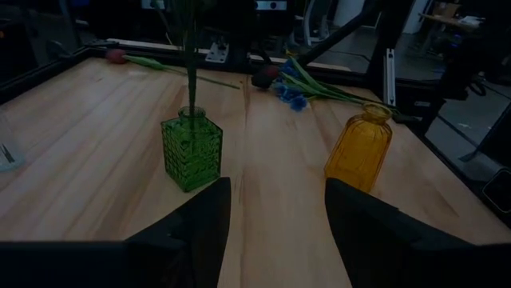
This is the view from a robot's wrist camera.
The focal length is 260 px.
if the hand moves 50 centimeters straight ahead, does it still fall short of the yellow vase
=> no
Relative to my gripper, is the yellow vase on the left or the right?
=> right
